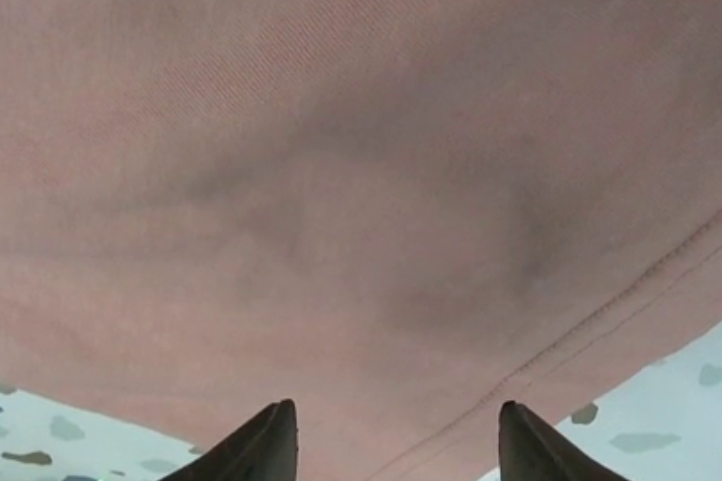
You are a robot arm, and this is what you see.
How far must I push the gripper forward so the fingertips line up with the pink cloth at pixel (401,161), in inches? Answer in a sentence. The pink cloth lies ahead of the gripper tips, along the gripper axis, by 1.3 inches.
